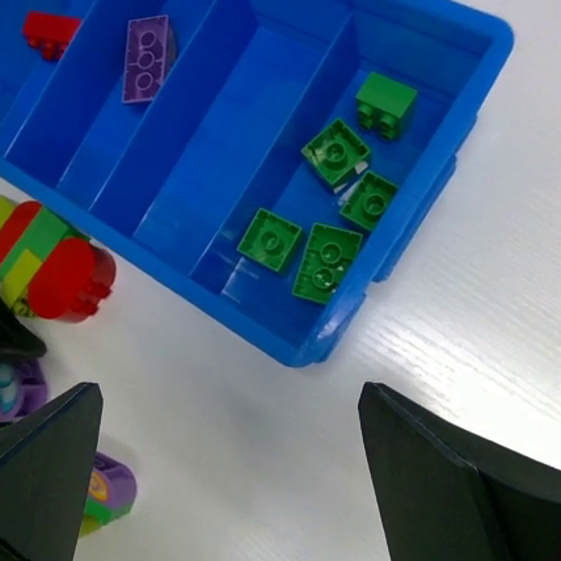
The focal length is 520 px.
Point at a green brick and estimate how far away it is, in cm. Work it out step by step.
Location: (271, 239)
Edges: (259, 263), (281, 218)
Size in the image = sqrt((281 - 259)^2 + (263 - 218)^2) = 50 px
True size: about 3.2 cm
Depth = focal length * true size / size in the image = 520 * 3.2 / 50 = 33.3 cm
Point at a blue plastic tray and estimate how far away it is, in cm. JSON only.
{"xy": [167, 180], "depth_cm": 37.4}
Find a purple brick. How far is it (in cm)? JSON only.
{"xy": [152, 46], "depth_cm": 36.6}
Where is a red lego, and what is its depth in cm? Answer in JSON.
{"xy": [47, 32], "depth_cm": 38.2}
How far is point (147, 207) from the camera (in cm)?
37.2
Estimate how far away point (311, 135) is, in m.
0.336
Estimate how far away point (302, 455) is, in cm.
33.2
